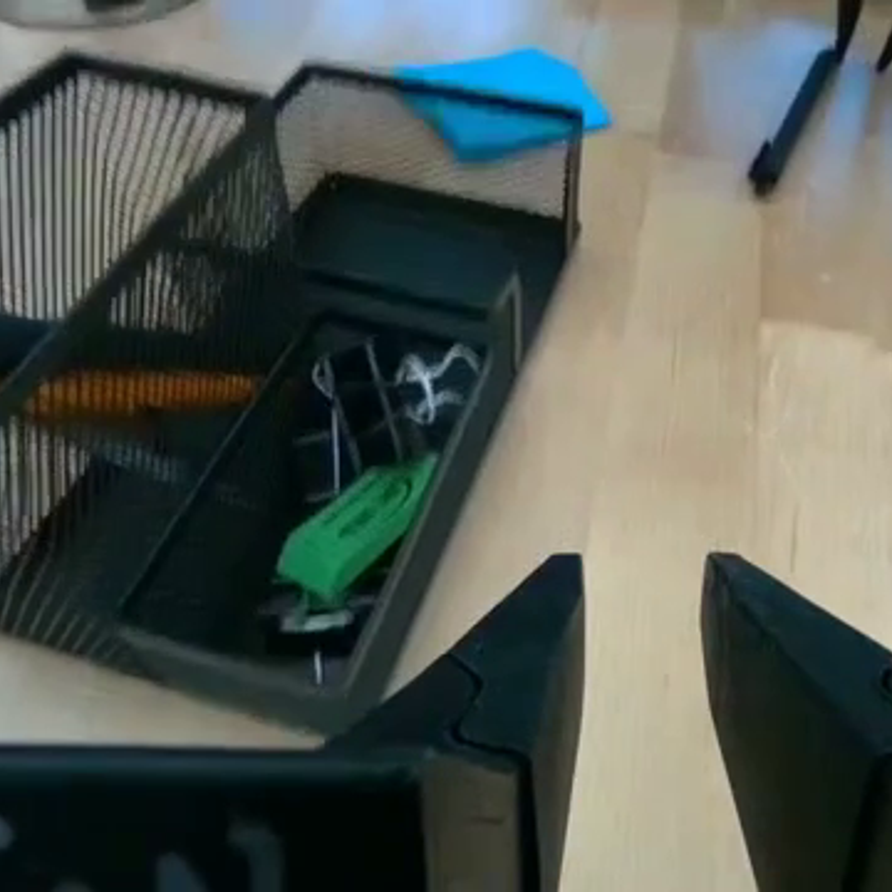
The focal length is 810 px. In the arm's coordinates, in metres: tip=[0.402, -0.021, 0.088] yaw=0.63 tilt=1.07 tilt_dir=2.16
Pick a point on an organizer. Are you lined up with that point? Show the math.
Organizer: pixel (115, 509)
Spot straight below the gripper: (563, 812)
Offset right in the picture ≈ -0.100 m
Offset up in the picture ≈ 0.046 m
Picture right, in the arm's axes = (cos(yaw), sin(yaw)) = (cos(0.63), sin(0.63)) = (0.808, 0.589)
Picture up, in the arm's axes = (-sin(yaw), cos(yaw)) = (-0.589, 0.808)
Move = offset right * picture right + offset up * picture up = -0.100 * (0.808, 0.589) + 0.046 * (-0.589, 0.808) = (-0.108, -0.022) m
New position = tip + move = (0.402, -0.021) + (-0.108, -0.022) = (0.294, -0.043) m
Distance to move = sqrt((-0.108)^2 + (-0.022)^2) = 0.110 m
Lined up (within 0.02 m)? 0.110 >= 0.02, so no
